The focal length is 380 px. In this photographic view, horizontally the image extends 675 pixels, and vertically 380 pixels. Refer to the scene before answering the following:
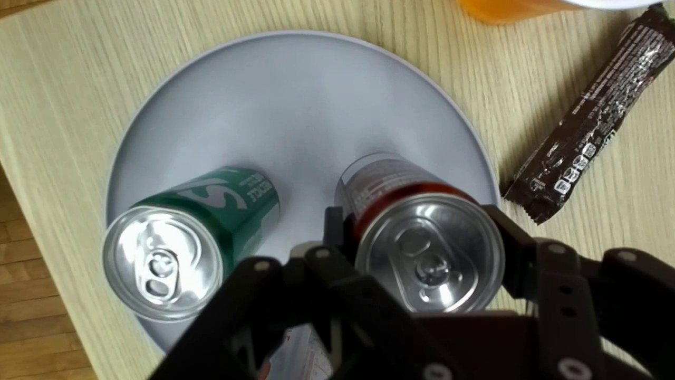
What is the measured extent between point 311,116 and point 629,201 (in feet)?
0.720

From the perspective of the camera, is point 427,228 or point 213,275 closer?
point 427,228

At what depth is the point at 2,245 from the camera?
108.5cm

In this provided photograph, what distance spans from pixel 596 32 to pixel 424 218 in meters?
0.192

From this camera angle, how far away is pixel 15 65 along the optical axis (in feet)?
0.851

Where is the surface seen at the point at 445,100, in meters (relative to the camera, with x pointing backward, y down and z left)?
(-0.240, -0.053, -0.065)

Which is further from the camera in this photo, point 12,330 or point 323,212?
point 12,330

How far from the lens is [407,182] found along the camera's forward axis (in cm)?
15.2

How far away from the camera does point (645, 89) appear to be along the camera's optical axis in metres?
0.244

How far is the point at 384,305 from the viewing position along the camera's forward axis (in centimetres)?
8.8

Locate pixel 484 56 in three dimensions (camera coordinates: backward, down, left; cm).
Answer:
(-24.5, -8.2, -9.1)

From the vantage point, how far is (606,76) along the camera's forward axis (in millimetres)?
220

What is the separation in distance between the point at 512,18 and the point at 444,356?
191 mm

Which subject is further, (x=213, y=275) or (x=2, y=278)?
(x=2, y=278)

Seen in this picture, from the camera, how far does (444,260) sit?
0.144m

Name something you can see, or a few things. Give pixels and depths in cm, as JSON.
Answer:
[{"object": "red can", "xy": [430, 253], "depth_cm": 14.5}]

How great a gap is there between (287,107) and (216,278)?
12.8cm

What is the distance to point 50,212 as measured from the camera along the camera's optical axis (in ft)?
0.914
